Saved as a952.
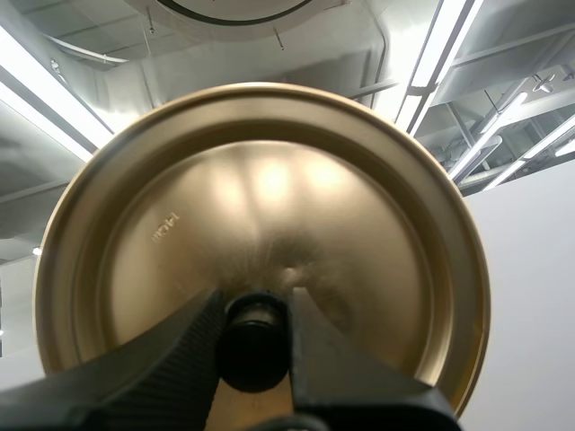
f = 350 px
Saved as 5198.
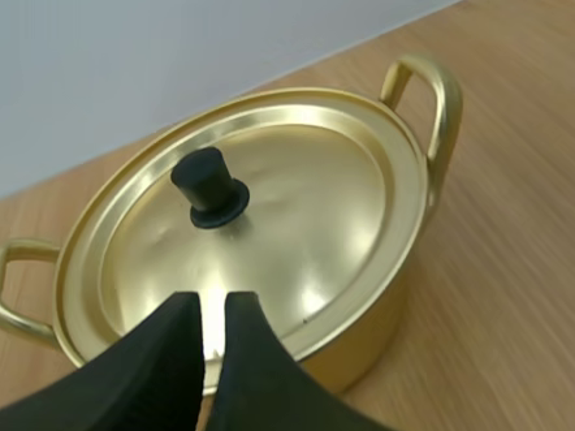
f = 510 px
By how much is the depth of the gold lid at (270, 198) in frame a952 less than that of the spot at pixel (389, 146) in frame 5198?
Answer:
0.05 m
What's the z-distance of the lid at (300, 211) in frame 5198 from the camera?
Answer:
0.21 m
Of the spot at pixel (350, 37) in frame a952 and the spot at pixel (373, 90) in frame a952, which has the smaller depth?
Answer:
the spot at pixel (350, 37) in frame a952
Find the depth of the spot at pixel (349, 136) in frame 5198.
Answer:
0.24 m
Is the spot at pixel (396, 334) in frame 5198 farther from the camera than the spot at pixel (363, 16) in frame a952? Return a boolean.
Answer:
false
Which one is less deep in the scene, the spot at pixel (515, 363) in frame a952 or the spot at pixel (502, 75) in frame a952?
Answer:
the spot at pixel (515, 363) in frame a952
